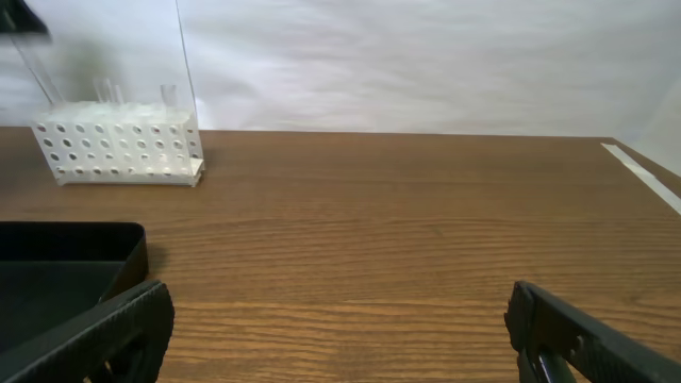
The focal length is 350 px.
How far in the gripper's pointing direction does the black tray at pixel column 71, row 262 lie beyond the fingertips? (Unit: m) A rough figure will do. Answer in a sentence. Along the tool axis, the black tray at pixel column 71, row 262 sits beyond the tool tip by 0.19 m.
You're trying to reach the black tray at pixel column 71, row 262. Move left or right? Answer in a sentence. Measured against the claw, the black tray at pixel column 71, row 262 lies left.
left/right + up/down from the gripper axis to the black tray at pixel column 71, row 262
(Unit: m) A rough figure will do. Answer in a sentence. Aligning the claw with the black tray at pixel column 71, row 262 in gripper coordinates takes 0.26 m left and 0.14 m down.
